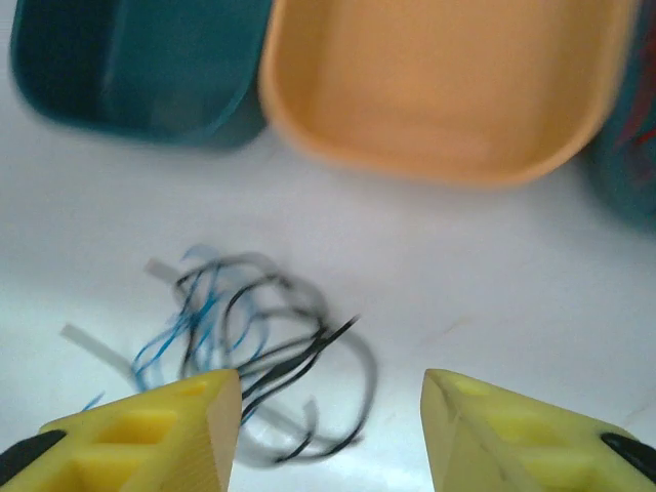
To center the gripper's aim on the orange bin at column 479, row 92, which vertical direction in the camera picture?
up

How far should I advance the hand so its fingertips are level with the smaller teal bin at column 156, row 71?
248 millimetres

What's the horizontal offset of the orange bin at column 479, row 92 from the tool tip in this view?
89 millimetres to the right

I need to center on the smaller teal bin at column 156, row 71. Shift left or right?
left

Tool frame: the smaller teal bin at column 156, row 71's up/down offset from the tool axis?
55 millimetres up

The orange bin at column 479, row 92: still ahead of the fingertips after they advance 270 millimetres in the direction they face? True or false?
false

